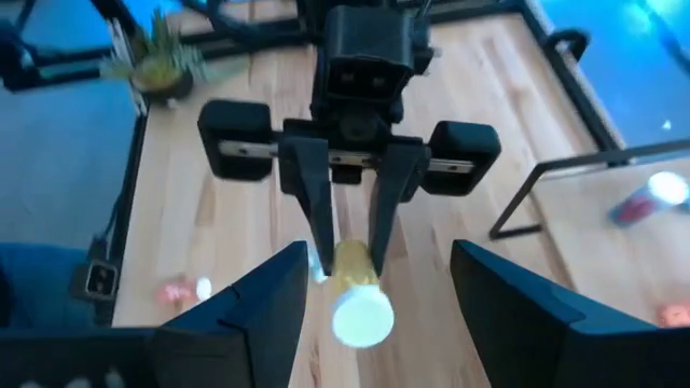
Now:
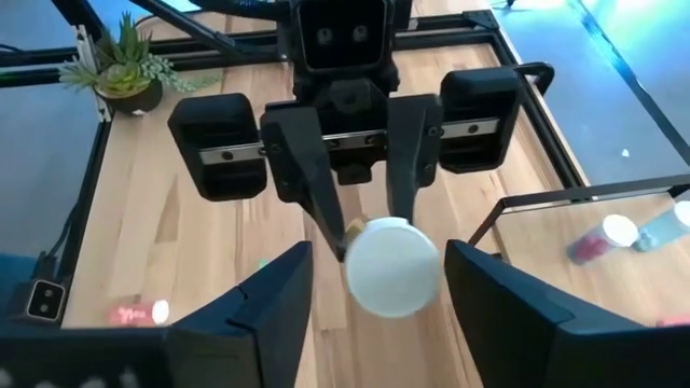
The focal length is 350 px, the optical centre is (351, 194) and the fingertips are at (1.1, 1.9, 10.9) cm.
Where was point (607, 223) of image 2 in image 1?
[653, 182]
